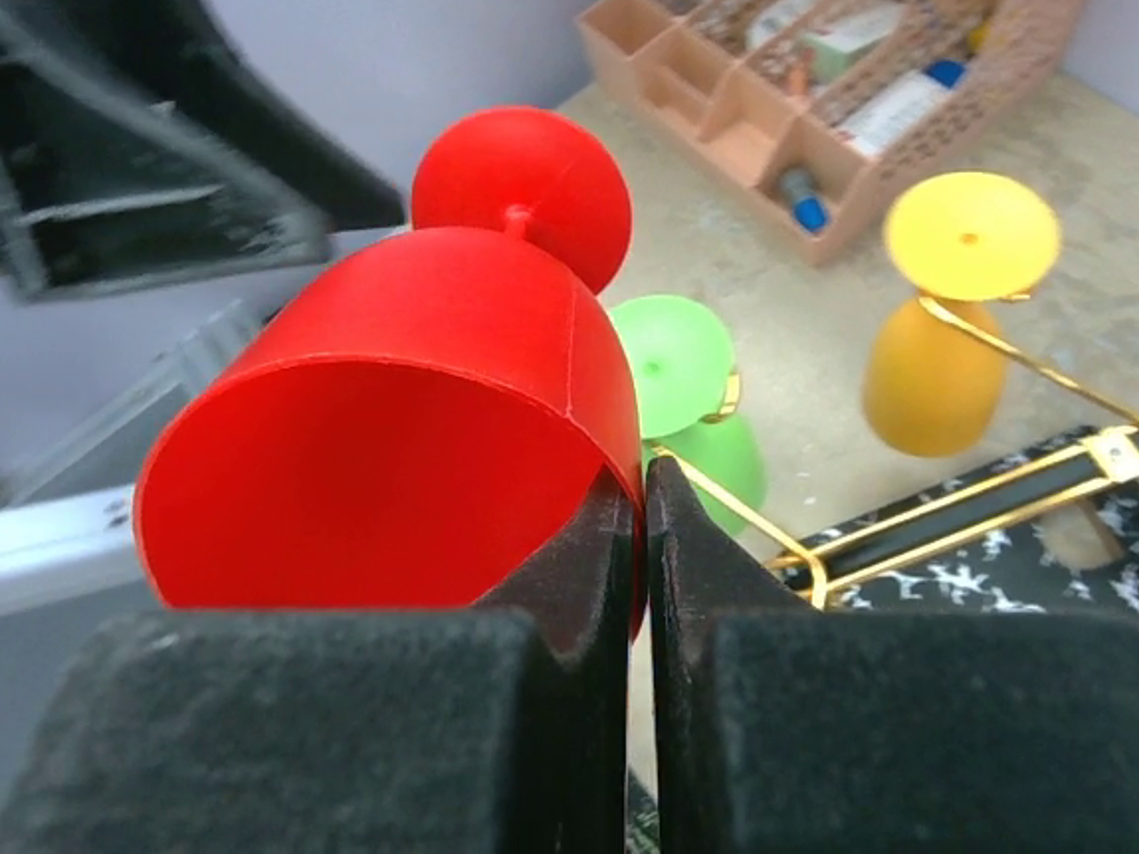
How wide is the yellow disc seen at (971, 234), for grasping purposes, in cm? Best guess: 7.7 centimeters.
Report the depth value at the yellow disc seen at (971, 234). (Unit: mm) 363 millimeters or so.
